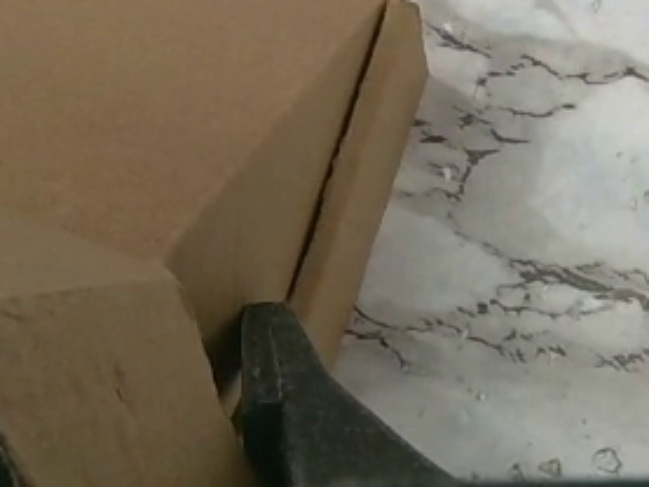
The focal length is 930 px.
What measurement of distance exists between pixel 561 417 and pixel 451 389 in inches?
0.97

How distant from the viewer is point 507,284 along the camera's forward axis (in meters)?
0.21

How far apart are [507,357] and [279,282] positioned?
0.08 meters

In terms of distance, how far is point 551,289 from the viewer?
0.694ft

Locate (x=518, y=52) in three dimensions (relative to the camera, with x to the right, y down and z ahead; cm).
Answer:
(4.5, -4.5, 21.8)

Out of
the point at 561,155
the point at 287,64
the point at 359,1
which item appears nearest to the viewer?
the point at 287,64

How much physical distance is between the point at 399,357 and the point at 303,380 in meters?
0.11

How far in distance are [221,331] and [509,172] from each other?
0.11m

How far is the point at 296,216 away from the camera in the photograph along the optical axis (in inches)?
5.94

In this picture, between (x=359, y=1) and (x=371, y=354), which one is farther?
(x=371, y=354)

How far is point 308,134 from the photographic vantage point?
0.15 meters

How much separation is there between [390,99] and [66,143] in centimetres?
7.8

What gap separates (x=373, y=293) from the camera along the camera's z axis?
219mm

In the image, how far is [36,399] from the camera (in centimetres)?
7.0

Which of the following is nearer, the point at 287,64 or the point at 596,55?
the point at 287,64

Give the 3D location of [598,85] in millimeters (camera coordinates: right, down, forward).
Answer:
(62, -36, 214)

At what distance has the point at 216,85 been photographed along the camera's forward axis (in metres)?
0.14

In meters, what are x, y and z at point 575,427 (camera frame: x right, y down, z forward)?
(0.055, 0.040, 0.208)

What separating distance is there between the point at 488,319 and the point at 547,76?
58 mm

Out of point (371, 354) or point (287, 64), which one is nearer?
point (287, 64)

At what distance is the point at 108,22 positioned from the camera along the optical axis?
148mm

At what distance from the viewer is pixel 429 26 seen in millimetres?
222

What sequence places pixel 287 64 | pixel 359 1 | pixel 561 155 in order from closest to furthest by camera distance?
pixel 287 64, pixel 359 1, pixel 561 155
